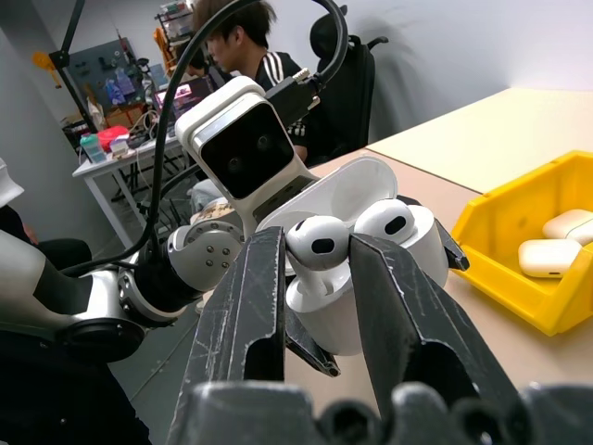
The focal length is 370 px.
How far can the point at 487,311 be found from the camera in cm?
30.4

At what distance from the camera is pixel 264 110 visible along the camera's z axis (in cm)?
16.7

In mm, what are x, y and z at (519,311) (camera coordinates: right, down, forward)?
(168, 66, 269)

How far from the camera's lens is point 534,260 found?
1.039 feet

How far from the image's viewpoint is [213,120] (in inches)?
6.50

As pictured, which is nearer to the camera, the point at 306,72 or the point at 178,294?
the point at 306,72

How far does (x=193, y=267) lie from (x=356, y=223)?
180 mm

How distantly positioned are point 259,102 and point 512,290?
240mm

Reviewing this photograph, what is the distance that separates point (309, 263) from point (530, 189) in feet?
1.053

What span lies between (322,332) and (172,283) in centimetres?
19.0

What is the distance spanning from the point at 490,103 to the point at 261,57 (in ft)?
2.106

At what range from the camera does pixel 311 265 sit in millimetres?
103

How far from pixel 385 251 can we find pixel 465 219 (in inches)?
10.98

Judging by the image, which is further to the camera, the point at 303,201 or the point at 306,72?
the point at 306,72

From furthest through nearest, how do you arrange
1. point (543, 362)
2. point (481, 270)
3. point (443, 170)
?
point (443, 170) > point (481, 270) > point (543, 362)

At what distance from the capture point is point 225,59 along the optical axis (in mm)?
1079

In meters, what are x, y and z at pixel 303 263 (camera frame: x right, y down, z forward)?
(0.003, 0.012, 0.103)

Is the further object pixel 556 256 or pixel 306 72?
pixel 556 256

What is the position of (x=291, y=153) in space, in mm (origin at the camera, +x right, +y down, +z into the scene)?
(0, -35, 188)

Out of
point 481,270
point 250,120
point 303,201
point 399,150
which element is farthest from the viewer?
point 399,150

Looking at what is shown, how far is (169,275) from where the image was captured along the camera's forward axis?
28.0 cm

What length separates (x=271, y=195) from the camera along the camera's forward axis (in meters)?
0.195

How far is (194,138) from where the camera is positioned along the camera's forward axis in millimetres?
165
